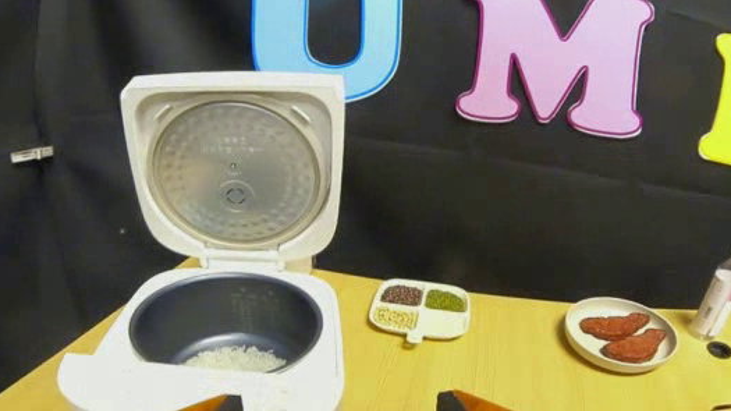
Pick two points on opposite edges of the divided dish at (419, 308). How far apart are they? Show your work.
True span ~ 16.5 cm
Opposite edges: (368, 307), (470, 319)
Span in pixels = sqrt((470 - 368)**2 + (319 - 307)**2) = 103 px
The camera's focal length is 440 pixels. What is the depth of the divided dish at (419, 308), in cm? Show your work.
Depth = focal length * true span / span in pixels = 440 * 16.5 / 103 = 70.5 cm
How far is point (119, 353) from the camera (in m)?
0.363
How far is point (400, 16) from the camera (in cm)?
70.3
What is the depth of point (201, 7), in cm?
76.7
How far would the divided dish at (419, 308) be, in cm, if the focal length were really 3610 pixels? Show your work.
Depth = focal length * true span / span in pixels = 3610 * 16.5 / 103 = 578.3 cm
